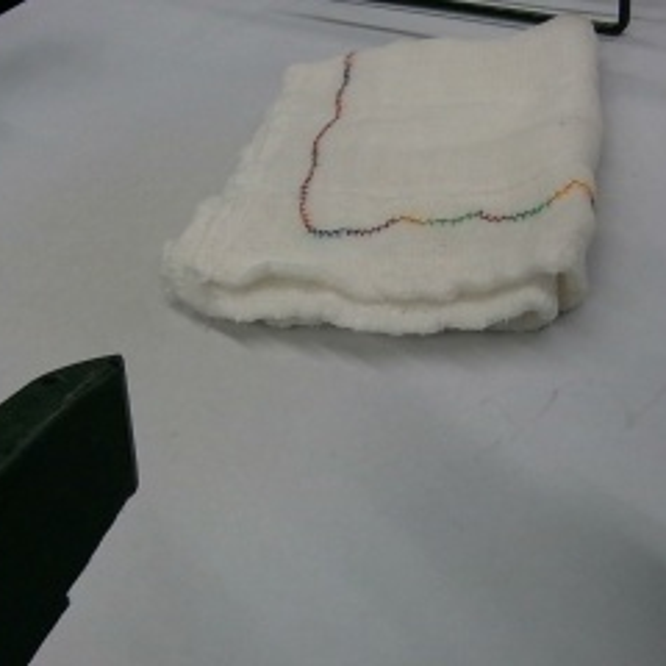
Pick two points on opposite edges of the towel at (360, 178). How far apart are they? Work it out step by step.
True size ~ 12.6 cm
Endpoints: (228, 182), (592, 172)
Size in the image = sqrt((592 - 228)**2 + (182 - 172)**2) = 364 px
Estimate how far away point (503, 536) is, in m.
0.132
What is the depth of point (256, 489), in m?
0.157
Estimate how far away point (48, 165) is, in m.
0.317
